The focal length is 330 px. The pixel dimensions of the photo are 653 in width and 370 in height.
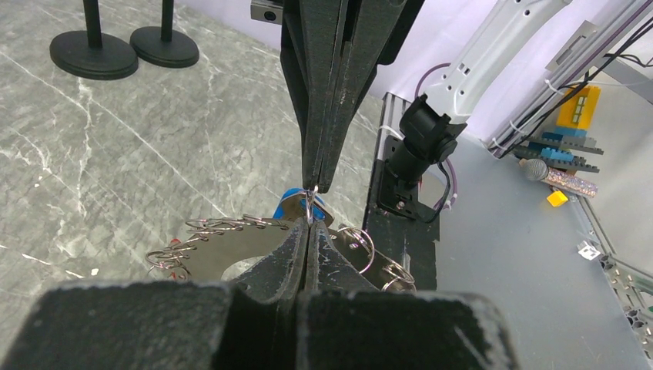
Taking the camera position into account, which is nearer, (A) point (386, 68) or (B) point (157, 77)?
(B) point (157, 77)

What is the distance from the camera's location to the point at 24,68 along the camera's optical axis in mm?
439

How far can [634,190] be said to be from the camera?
1.003 meters

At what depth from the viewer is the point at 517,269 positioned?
0.548m

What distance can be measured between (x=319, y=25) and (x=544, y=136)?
96.9 cm

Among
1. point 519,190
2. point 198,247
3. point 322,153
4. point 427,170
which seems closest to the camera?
point 322,153

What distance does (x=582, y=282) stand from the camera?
595 millimetres

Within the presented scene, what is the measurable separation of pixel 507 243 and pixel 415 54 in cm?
43.5

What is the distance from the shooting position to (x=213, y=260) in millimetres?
172

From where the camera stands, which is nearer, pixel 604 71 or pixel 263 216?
pixel 263 216

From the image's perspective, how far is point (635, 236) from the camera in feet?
3.547

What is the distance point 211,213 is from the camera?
40.3cm

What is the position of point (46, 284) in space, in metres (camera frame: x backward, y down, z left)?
(-0.292, 0.087, 0.248)

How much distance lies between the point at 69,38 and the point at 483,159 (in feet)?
2.647

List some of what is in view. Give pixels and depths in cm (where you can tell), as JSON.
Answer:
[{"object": "blue key", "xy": [291, 202], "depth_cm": 16.1}, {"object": "keyring", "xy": [223, 253]}]

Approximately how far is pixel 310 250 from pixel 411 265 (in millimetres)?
387

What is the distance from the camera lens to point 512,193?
0.711 meters

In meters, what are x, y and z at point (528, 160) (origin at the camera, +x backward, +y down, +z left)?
(-0.779, -0.062, -0.480)
